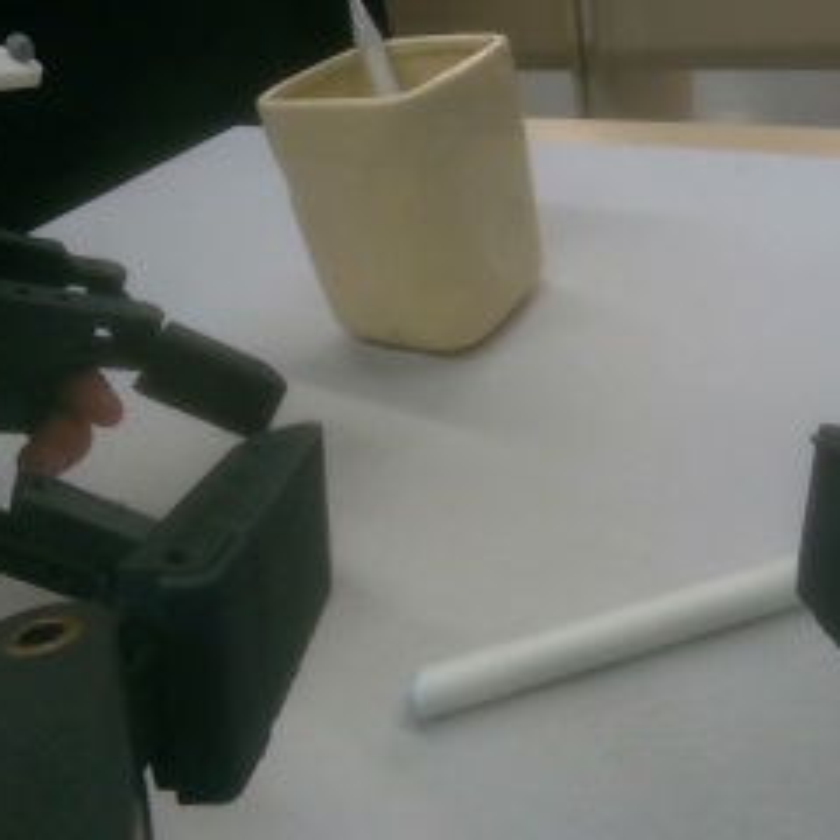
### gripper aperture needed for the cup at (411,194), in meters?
0.098 m

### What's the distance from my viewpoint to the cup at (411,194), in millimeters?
279 mm

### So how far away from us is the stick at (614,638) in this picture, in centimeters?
20.0 cm

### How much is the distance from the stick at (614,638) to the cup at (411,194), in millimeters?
173 mm

